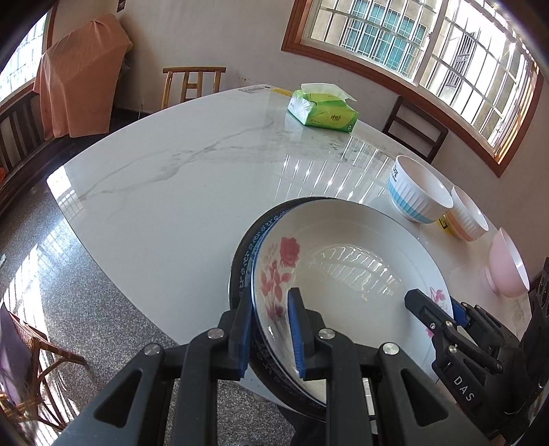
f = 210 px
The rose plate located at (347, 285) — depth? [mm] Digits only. 169
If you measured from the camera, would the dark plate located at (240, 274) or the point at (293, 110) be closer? dark plate located at (240, 274)
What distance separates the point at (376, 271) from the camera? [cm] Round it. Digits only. 18
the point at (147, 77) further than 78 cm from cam Yes
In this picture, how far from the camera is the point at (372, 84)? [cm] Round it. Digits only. 80
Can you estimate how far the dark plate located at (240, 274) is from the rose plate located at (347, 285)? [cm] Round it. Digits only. 9
